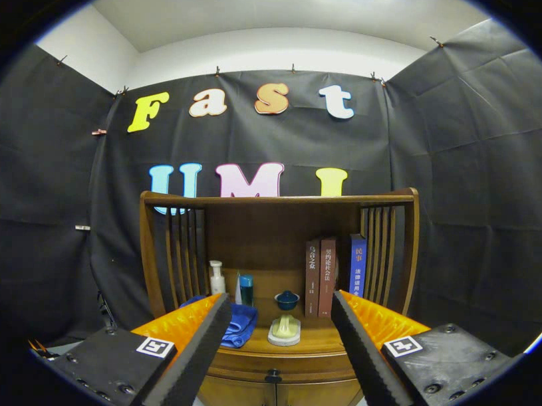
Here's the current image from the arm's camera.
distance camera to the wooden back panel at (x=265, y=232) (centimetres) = 72
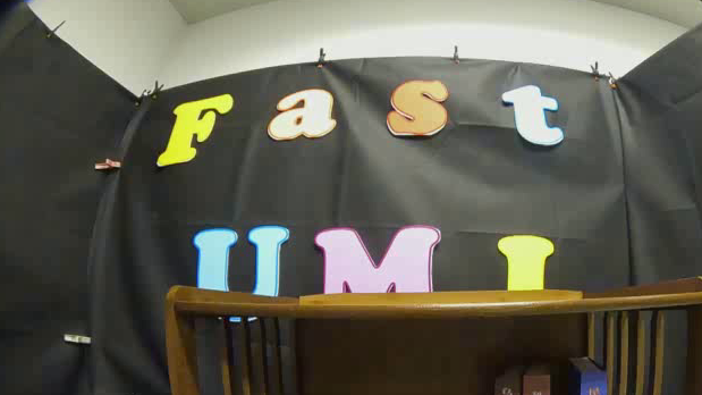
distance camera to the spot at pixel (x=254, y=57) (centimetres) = 145
